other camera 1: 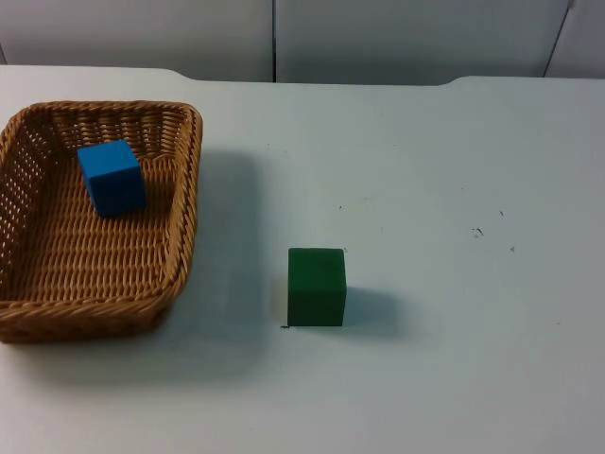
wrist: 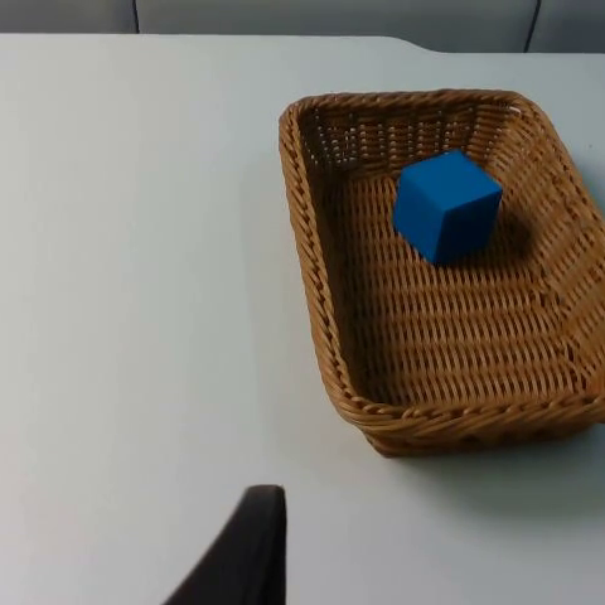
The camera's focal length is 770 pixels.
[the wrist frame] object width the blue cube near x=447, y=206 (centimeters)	8
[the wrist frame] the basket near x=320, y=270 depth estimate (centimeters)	46
